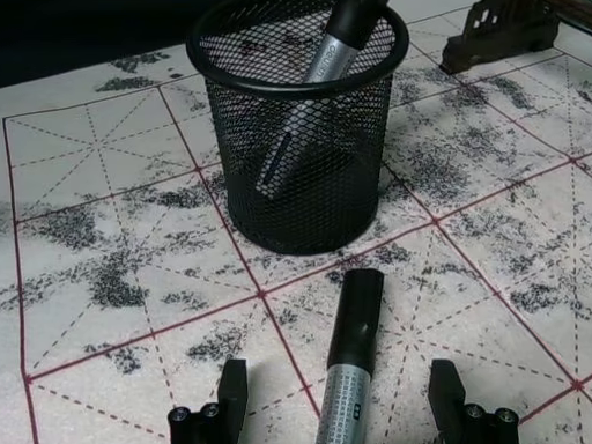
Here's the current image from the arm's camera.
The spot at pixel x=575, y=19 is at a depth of 27.7 cm.
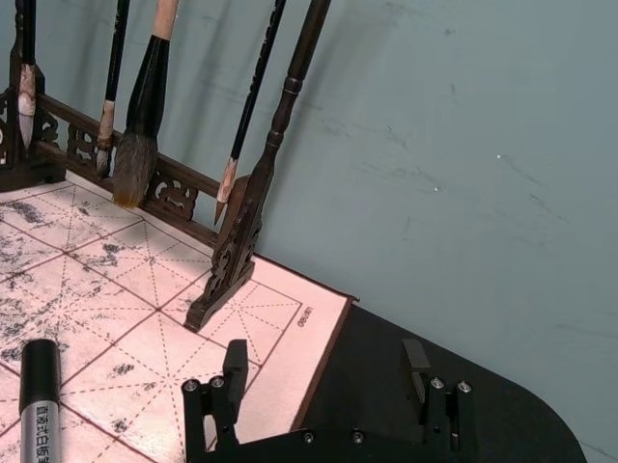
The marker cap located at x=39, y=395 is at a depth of 20.9 cm.
